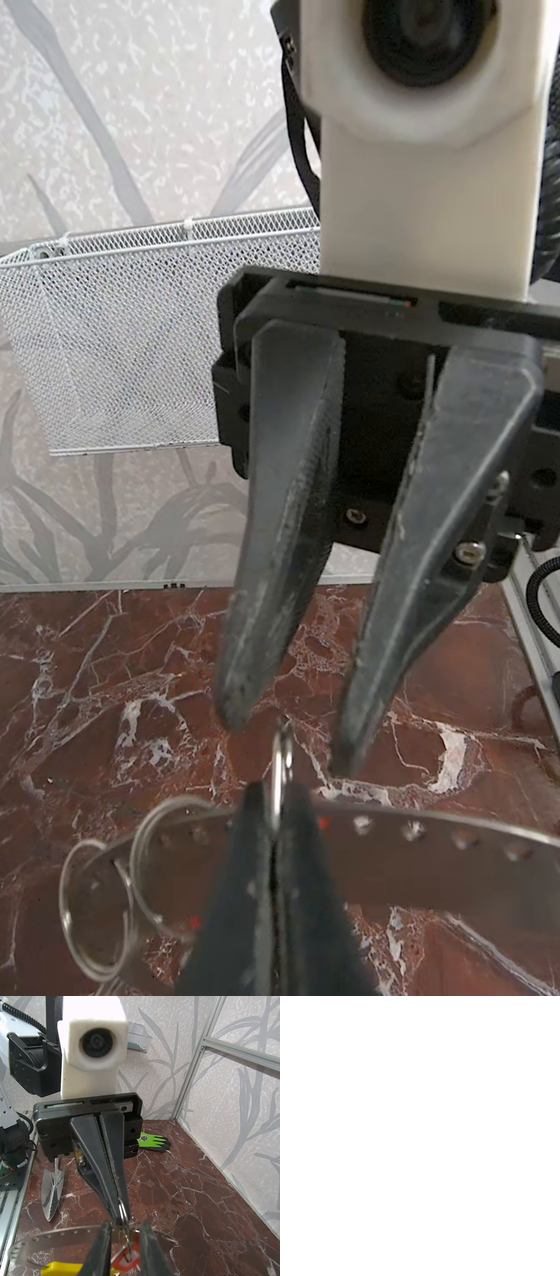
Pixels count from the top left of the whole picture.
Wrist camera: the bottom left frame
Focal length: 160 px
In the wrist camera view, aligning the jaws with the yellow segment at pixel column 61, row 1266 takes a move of 43 millimetres to the left and 38 millimetres down.
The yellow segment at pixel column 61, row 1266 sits 110 millimetres from the camera.
